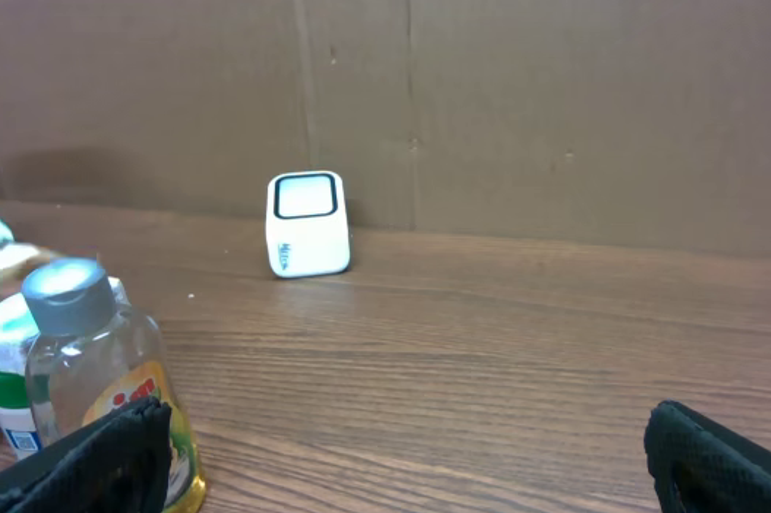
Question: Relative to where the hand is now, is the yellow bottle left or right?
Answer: Left.

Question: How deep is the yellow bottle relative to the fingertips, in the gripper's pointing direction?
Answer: 0.100m.

